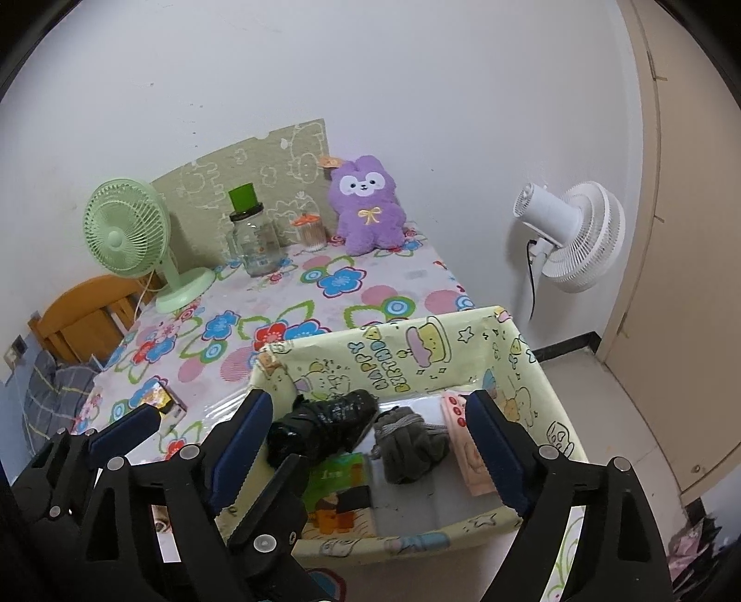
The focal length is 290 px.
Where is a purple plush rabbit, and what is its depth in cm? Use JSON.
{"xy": [368, 203], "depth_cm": 51.5}
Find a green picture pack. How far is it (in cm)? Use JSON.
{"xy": [337, 481], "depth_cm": 18.1}
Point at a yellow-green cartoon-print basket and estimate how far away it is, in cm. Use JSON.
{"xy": [403, 346], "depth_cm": 21.7}
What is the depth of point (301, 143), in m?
0.532
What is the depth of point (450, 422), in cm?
20.4
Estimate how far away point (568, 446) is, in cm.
11.3
